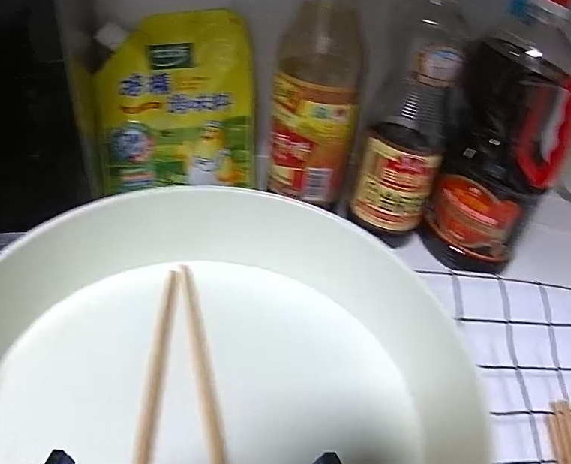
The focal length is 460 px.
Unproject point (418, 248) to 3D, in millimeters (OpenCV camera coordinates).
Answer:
(121, 10, 409)

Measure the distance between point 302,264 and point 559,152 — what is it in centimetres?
22.2

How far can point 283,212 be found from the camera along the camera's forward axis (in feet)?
0.974

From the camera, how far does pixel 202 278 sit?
0.308 metres

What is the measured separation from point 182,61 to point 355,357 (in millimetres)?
258

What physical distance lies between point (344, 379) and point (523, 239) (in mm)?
307

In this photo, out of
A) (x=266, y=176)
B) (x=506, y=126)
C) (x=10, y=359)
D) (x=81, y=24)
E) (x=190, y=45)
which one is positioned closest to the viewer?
(x=10, y=359)

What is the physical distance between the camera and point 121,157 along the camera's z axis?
368 mm

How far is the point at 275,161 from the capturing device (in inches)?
14.22

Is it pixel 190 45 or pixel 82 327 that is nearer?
pixel 82 327

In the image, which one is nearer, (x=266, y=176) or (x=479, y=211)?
(x=479, y=211)

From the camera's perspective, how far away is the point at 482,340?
1.090 feet

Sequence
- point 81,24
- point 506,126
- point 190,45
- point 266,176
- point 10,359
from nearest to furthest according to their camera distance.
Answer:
point 10,359, point 81,24, point 506,126, point 190,45, point 266,176

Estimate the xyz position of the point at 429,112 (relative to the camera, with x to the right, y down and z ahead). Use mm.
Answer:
(110, -93, 329)

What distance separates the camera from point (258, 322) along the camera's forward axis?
288mm

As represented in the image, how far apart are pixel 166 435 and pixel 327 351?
0.112 meters

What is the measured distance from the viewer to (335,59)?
0.306 meters

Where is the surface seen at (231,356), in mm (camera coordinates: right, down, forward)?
(-32, 74, 266)

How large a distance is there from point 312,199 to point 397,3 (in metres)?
0.179

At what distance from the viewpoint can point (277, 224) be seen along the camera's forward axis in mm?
302

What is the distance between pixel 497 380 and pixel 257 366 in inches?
7.36

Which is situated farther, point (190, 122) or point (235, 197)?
point (190, 122)

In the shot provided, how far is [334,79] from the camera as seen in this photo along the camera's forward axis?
0.311 m
